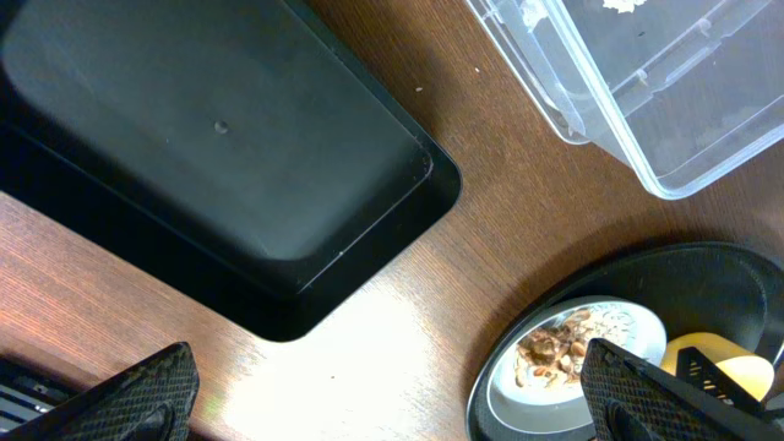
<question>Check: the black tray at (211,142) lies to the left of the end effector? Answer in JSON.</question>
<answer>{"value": true}</answer>
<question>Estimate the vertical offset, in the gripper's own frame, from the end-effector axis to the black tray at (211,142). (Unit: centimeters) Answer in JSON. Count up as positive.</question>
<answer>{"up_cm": 0.4}</answer>
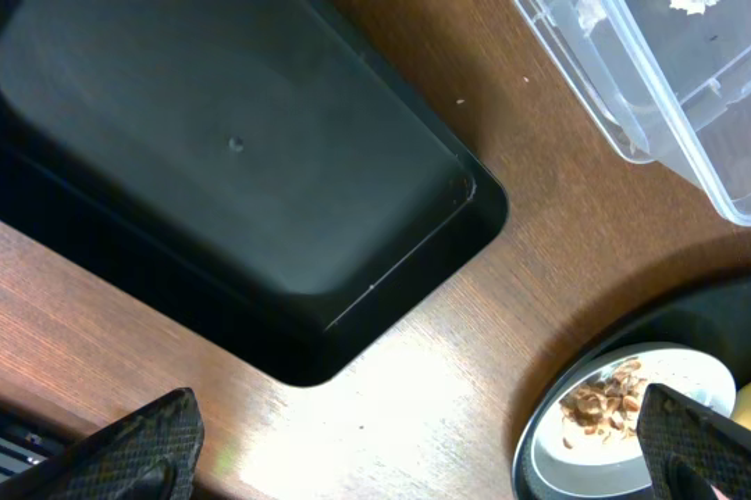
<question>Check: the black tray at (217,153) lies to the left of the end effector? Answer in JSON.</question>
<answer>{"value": true}</answer>
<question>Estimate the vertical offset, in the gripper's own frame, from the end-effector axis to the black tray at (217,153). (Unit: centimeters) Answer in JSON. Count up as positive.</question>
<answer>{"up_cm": 0.8}</answer>
